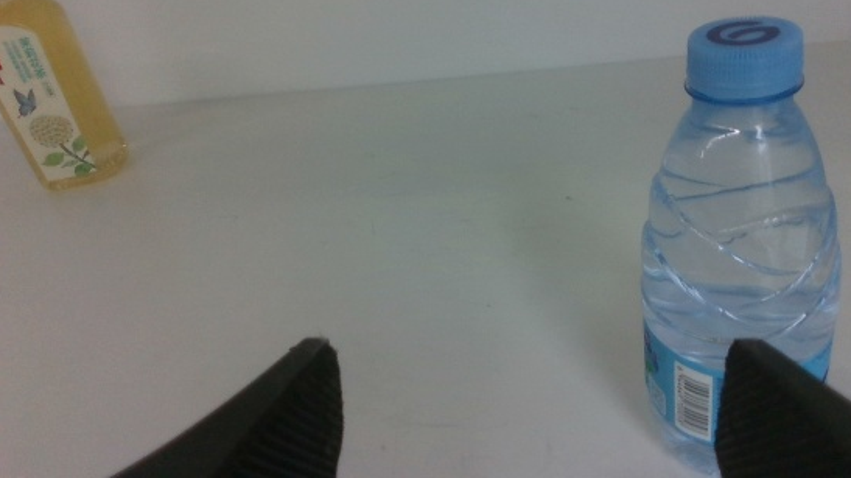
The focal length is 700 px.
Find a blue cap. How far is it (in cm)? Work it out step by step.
Pixel: (745, 49)
Edges: (688, 59), (801, 59)
Apparent size = 801 - 688 = 113 px
Real size ≈ 2.9 cm
Depth = focal length × real size / apparent size = 700 × 2.9 / 113 = 18.0 cm
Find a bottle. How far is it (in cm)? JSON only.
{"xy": [741, 249], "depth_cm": 20.5}
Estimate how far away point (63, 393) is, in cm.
35.2
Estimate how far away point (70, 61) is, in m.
0.521
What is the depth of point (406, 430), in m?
0.303
